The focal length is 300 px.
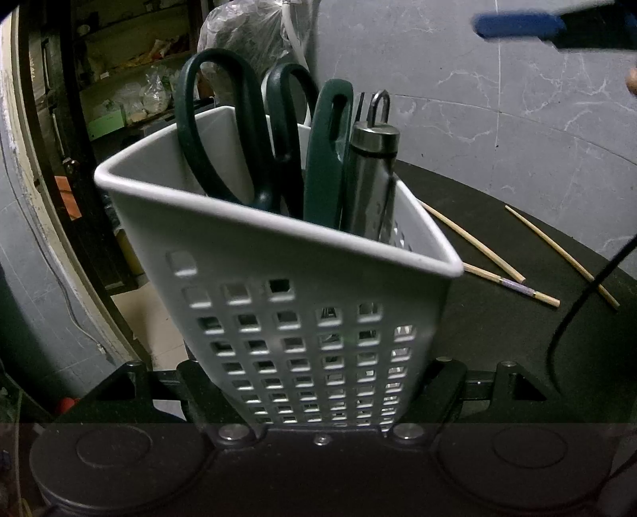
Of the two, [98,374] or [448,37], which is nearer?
[448,37]

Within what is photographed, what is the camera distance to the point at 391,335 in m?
0.069

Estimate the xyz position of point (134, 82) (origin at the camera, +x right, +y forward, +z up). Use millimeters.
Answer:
(-1207, 1327, 1235)

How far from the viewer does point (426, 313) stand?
0.065 m

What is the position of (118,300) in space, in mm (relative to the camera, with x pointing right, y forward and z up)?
(-1198, 1452, -150)

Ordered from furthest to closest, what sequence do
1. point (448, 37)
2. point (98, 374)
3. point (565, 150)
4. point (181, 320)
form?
point (98, 374) → point (448, 37) → point (565, 150) → point (181, 320)

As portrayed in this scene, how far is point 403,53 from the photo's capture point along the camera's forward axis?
43.5 centimetres

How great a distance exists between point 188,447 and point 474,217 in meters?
0.419

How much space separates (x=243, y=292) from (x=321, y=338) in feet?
0.075

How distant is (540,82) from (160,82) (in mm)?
2027

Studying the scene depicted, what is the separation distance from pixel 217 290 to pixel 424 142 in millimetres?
561

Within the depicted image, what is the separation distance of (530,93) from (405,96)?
10.43 inches

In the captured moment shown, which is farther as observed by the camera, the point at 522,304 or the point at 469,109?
the point at 469,109

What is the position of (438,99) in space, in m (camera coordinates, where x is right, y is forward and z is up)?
(0.203, 0.432, 0.310)

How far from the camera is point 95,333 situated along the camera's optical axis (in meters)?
0.778

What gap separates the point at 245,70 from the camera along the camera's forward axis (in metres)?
0.085

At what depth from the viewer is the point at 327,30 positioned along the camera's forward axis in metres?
0.566

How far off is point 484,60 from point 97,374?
4.566 ft

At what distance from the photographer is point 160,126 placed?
909 mm

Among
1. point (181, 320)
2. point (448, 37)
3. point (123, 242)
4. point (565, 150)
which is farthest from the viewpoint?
point (123, 242)

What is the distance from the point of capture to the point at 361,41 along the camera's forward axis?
0.502 m

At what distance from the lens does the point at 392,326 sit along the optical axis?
2.65 inches
